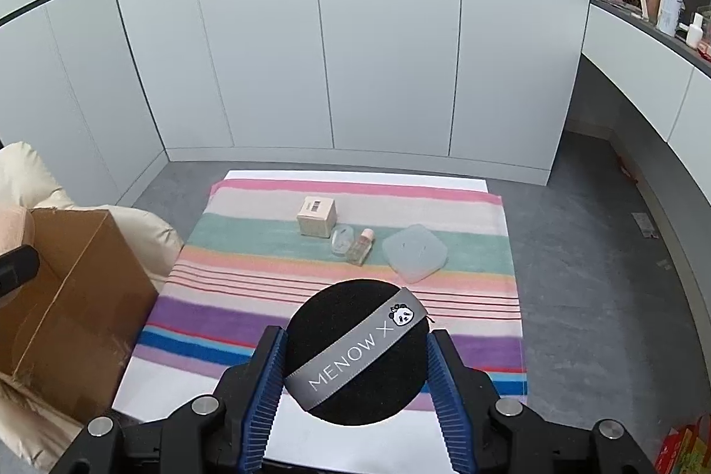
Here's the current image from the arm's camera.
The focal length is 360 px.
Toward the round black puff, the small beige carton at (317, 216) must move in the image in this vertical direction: down.
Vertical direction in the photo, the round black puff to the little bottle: up.
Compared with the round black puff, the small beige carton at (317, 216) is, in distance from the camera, farther.
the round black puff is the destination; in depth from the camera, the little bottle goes closer
